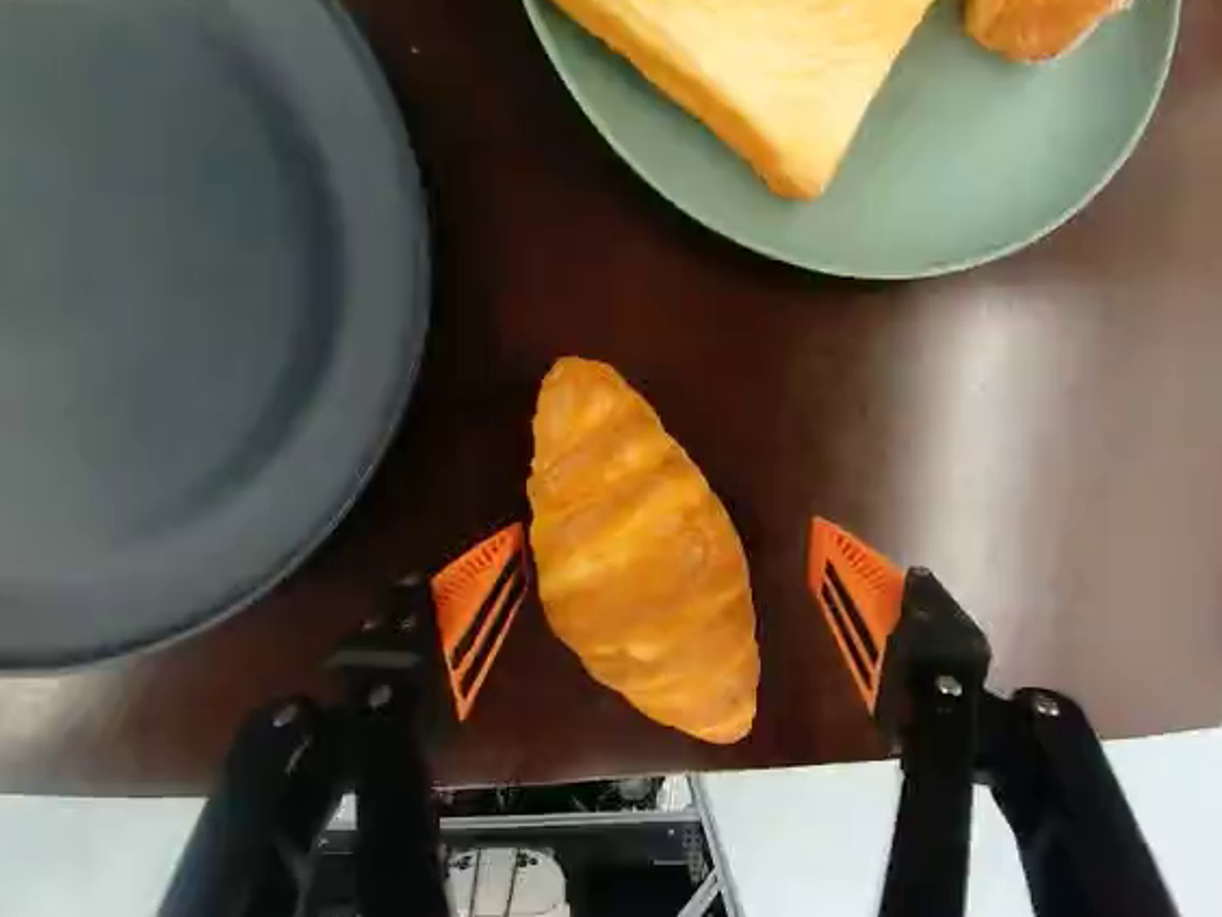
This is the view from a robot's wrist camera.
the croissant at pixel [635, 545] length - 119 mm
object width the croissant at pixel [635, 545] - 62 mm
3D distance between the green plate at pixel [978, 150] and the dark plate at pixel [193, 287] - 279 mm
the green plate at pixel [978, 150] vs the bread slice at pixel [770, 16] closest - the bread slice
